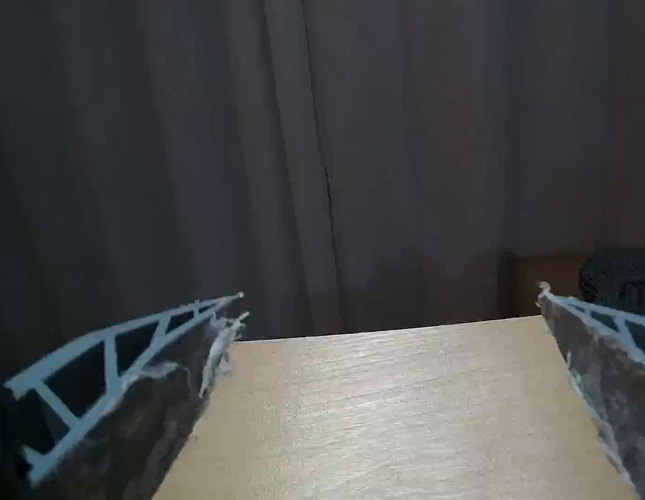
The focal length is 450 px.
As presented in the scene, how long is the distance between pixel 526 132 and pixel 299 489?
0.895 m

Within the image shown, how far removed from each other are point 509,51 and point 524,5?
0.327 feet

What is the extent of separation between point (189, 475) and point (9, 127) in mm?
1061

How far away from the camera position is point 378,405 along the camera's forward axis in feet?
0.995

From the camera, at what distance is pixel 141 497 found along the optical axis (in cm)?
8.1

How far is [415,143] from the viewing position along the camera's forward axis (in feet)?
3.141

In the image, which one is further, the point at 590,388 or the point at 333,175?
the point at 333,175

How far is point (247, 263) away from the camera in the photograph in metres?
1.097

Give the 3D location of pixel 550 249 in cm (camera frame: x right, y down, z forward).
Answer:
(55.9, 1.3, 104.8)

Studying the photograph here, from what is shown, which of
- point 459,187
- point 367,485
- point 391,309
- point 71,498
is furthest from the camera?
point 391,309

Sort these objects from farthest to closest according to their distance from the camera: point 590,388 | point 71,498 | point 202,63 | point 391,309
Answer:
point 391,309 > point 202,63 > point 590,388 > point 71,498

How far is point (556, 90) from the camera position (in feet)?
2.844

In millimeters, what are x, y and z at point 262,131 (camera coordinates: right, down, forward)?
(-133, -244, 947)

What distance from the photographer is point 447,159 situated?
0.963 meters

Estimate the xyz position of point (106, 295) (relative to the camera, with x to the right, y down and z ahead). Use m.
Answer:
(-0.544, 0.121, 1.184)

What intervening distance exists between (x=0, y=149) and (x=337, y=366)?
3.581ft

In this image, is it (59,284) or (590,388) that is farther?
(59,284)

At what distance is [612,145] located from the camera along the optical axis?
2.940 ft

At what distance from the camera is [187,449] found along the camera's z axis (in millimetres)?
297

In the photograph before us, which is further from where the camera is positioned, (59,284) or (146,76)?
(59,284)

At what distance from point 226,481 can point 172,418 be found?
0.208m

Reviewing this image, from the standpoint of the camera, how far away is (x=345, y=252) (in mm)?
1075

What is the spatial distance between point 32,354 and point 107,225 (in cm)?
53.7
